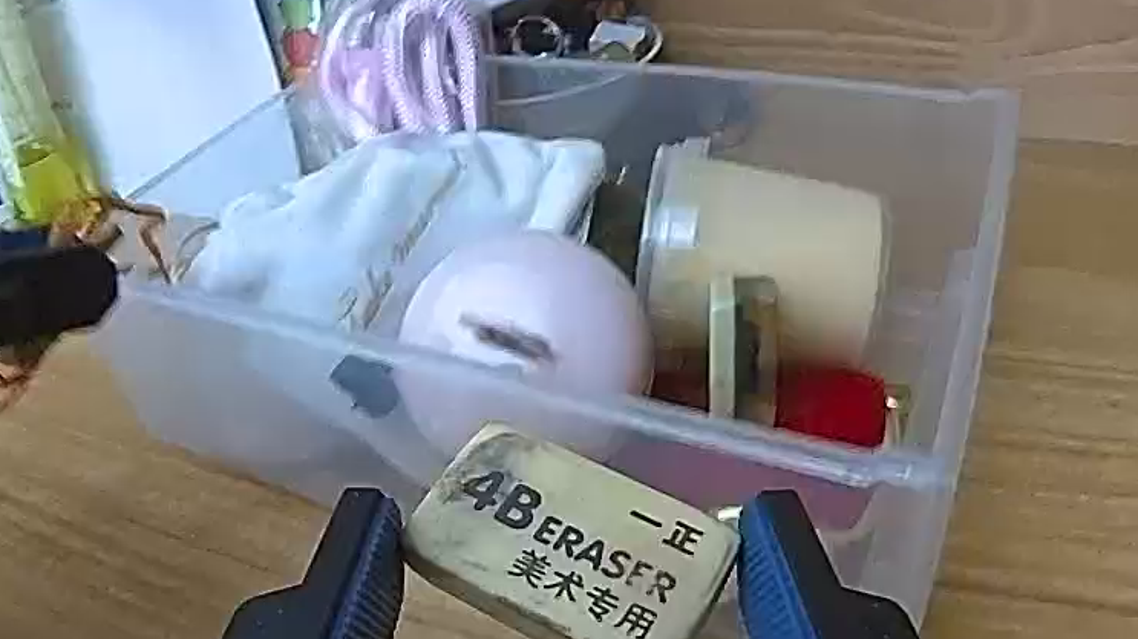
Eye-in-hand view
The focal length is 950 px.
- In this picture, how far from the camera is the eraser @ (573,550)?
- Its depth is about 117 millimeters.
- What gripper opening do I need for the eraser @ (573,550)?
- Around 24 millimeters across.
